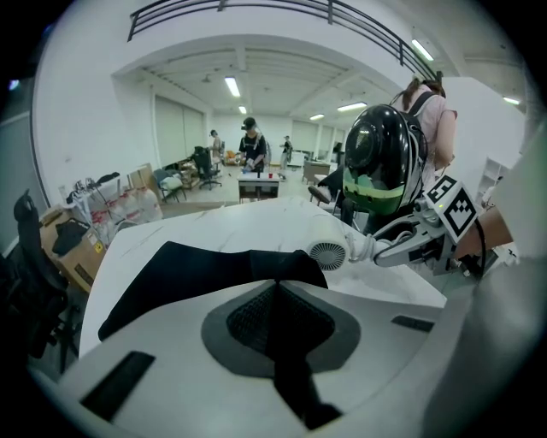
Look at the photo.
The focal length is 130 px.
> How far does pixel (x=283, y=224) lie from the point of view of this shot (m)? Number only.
0.370
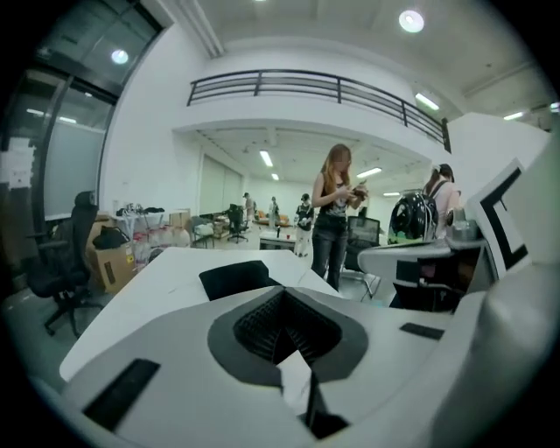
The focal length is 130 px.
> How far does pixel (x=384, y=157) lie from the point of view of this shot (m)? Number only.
2.774
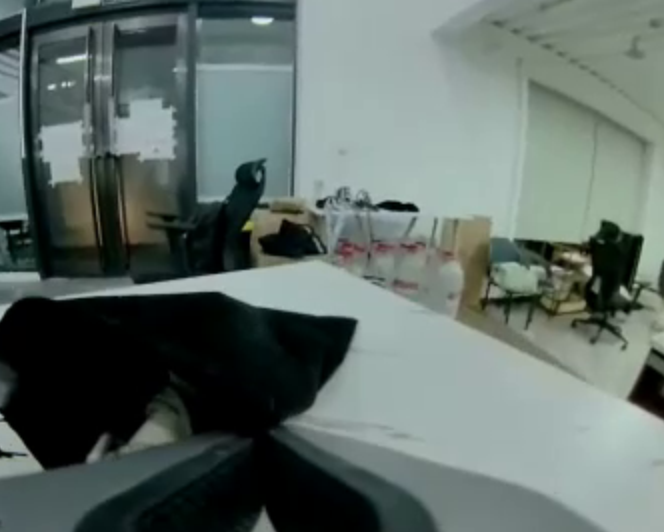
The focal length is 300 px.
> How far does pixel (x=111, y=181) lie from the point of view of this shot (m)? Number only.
2.212
